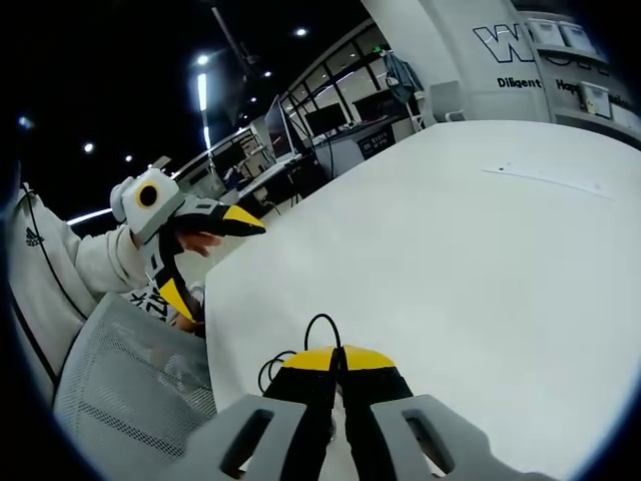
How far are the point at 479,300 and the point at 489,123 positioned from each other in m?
0.827

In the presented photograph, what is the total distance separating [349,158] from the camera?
2.026m

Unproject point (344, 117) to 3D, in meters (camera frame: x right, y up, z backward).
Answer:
(0.196, 1.743, -2.498)

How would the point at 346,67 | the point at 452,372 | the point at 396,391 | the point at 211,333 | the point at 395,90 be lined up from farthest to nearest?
1. the point at 346,67
2. the point at 395,90
3. the point at 211,333
4. the point at 452,372
5. the point at 396,391

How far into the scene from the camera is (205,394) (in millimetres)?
199

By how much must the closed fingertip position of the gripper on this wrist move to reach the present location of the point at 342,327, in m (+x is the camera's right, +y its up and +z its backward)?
(0.009, -0.021, -0.081)

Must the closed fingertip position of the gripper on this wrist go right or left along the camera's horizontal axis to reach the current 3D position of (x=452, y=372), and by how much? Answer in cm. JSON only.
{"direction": "right", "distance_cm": 8.8}

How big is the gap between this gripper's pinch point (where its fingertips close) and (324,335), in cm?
8.8

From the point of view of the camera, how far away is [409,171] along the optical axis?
1.493 feet

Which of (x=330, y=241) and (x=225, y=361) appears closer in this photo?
(x=225, y=361)

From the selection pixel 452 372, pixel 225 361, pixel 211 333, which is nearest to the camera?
pixel 452 372

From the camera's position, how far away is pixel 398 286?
8.50 inches

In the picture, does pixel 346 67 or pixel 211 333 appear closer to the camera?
pixel 211 333

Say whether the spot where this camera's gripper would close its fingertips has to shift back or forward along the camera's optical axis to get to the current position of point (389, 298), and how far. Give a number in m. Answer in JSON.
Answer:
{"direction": "forward", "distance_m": 0.083}

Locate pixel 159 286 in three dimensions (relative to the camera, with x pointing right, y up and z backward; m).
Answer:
(-0.166, -0.039, -0.156)

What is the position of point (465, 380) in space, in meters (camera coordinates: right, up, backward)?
(0.099, -0.098, -0.108)

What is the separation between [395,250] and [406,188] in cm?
18.5

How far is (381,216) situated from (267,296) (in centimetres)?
22.4

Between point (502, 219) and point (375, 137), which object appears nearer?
point (502, 219)

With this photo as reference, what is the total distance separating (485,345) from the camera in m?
0.119

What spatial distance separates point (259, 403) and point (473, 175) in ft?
1.428

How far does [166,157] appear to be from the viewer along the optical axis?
140.55 inches

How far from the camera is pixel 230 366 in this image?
219 mm

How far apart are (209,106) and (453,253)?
4739 mm

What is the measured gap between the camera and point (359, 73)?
2.829 m

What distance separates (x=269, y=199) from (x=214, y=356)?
3808 millimetres

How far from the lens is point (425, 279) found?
20.5 cm
